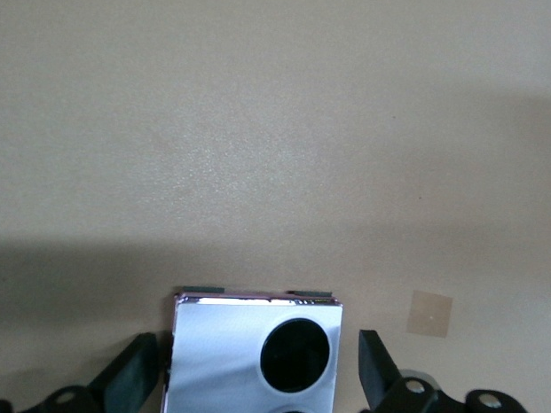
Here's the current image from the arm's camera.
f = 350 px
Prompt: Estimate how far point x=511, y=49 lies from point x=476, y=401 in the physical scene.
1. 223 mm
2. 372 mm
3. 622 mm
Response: 1

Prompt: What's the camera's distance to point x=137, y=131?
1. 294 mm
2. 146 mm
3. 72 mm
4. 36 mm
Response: 2

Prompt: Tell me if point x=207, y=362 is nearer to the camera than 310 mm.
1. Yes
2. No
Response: 1

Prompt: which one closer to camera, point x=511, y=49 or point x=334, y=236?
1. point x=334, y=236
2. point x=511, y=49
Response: 1

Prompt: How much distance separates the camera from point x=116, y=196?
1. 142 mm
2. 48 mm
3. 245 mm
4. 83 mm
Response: 1

